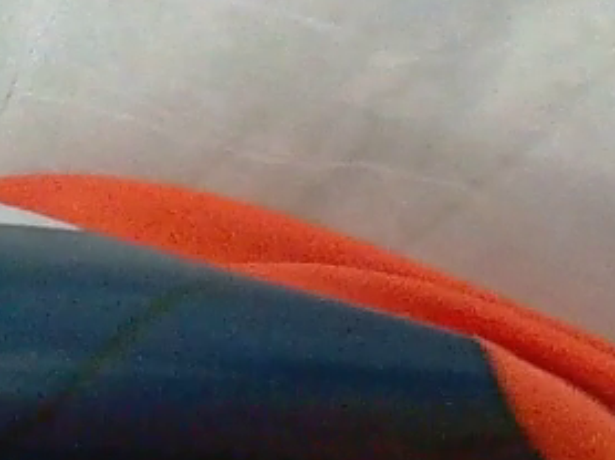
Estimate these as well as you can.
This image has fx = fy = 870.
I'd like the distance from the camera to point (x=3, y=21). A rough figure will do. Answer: 0.15 meters, roughly.
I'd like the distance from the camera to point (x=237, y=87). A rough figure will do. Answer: 0.13 meters, roughly.
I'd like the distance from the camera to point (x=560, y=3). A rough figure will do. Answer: 0.10 meters, roughly.
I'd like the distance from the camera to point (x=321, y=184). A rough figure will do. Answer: 0.13 meters, roughly.
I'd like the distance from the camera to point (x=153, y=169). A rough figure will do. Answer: 0.14 meters, roughly.
